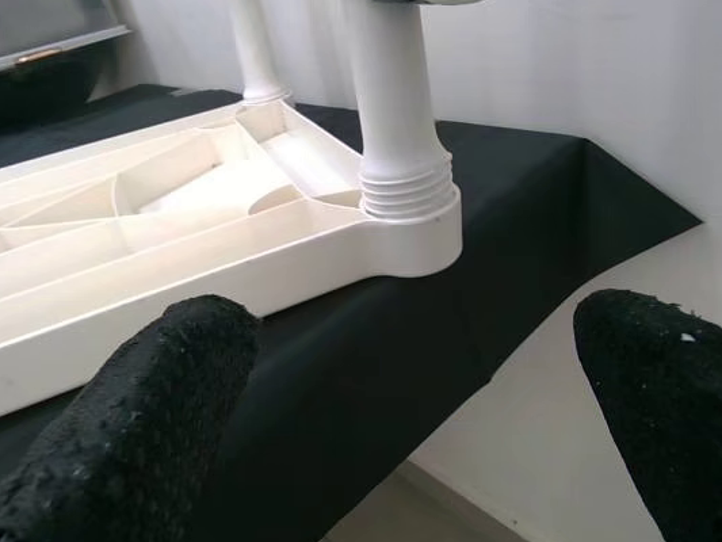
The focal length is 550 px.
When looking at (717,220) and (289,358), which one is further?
(717,220)

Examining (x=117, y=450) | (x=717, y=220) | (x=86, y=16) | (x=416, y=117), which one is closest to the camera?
(x=117, y=450)

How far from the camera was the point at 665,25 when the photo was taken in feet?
1.233

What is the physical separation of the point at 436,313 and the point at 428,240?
0.057m

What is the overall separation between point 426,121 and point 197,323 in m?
0.239

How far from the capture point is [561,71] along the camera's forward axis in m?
0.449

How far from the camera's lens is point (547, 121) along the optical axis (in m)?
0.481

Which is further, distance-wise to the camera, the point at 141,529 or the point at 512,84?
the point at 512,84

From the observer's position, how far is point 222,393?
0.287 feet

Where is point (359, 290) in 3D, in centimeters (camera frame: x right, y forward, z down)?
(-0.1, 33.1, 1.2)

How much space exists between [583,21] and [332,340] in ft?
1.032

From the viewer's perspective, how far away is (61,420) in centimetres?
6.3

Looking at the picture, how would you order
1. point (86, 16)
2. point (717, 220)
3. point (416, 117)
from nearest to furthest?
point (416, 117) → point (717, 220) → point (86, 16)

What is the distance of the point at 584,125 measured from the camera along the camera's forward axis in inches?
17.92

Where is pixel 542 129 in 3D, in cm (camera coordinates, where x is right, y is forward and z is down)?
(16.2, 49.2, -12.7)

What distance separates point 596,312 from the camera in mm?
93

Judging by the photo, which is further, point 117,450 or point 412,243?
point 412,243

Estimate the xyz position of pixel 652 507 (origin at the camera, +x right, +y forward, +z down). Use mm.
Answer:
(42, 80, 34)

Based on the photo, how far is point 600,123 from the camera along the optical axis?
0.443 metres

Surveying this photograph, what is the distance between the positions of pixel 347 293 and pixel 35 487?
27.6cm

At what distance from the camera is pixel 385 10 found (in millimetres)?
260

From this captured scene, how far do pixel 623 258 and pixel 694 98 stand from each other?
0.458 ft

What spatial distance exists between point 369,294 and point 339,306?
0.064 feet
